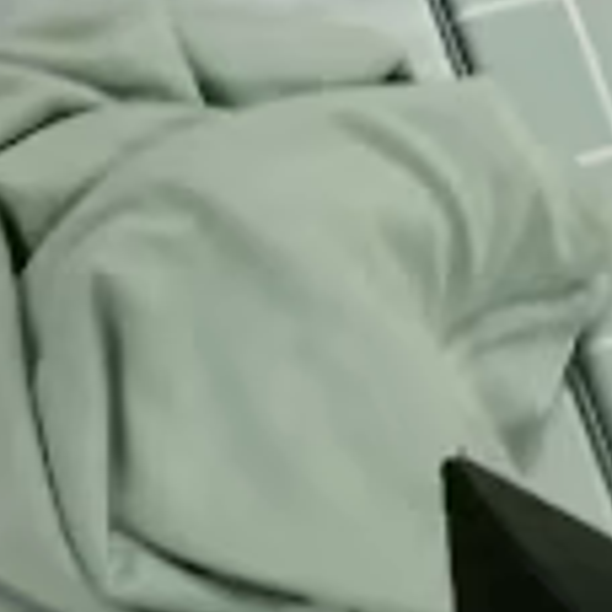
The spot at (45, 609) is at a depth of 32 cm.
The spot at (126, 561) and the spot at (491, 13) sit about 20 cm from each other.
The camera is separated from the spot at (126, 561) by 32 cm.
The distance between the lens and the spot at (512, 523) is 17 cm.
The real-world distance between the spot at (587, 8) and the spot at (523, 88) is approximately 4 cm.
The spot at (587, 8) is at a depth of 40 cm.
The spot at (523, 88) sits 39 cm from the camera.
